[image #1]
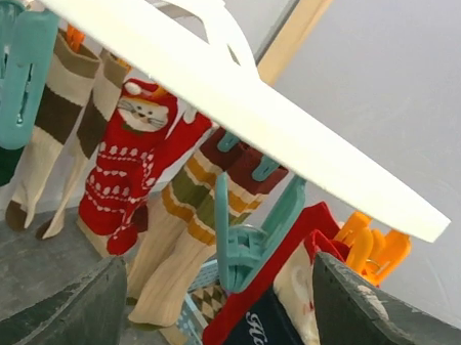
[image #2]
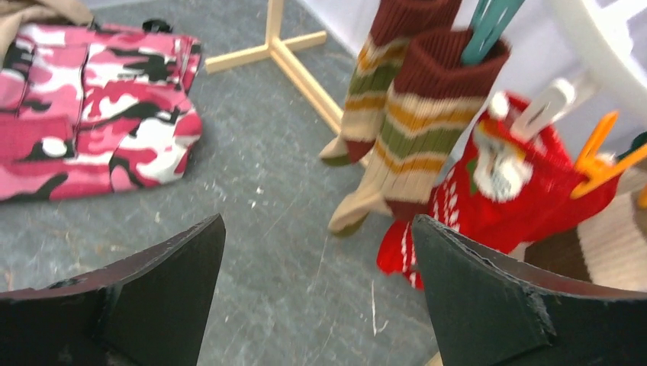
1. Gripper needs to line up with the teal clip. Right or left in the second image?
right
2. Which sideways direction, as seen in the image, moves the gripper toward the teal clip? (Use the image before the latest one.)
left
